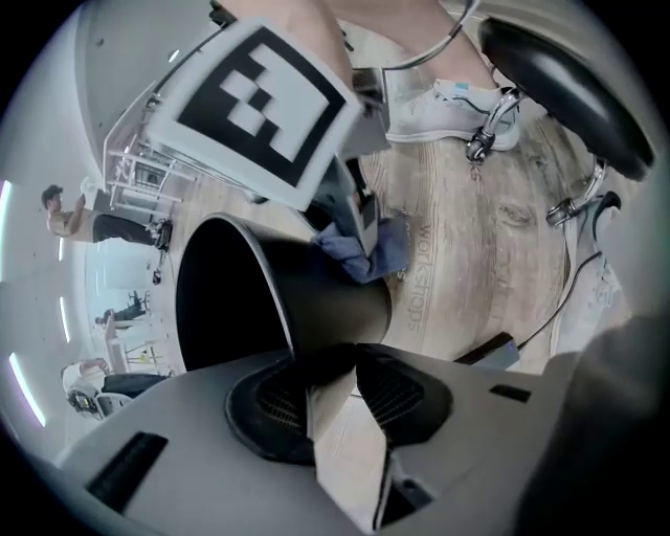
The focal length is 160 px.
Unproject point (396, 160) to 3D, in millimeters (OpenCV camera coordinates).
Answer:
(127, -226, 288)

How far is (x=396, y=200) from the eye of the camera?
0.286m

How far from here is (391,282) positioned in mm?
283

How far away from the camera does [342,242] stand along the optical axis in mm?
137

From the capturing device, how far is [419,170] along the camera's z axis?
0.266 metres

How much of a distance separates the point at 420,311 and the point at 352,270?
19.0 cm

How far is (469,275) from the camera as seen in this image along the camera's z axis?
0.728ft

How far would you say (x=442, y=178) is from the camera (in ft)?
0.808

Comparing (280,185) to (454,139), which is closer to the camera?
(280,185)

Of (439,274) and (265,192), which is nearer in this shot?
(265,192)

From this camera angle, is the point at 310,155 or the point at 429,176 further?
the point at 429,176

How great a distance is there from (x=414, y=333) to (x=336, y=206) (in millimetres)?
260

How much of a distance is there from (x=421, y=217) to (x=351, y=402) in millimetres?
410

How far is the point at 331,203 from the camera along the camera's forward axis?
11.4cm

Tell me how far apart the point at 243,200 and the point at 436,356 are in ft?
2.403

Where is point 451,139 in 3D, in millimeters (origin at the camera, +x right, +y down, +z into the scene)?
(241, -267, 233)

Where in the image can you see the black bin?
[305, 297]

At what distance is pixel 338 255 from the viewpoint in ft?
0.465
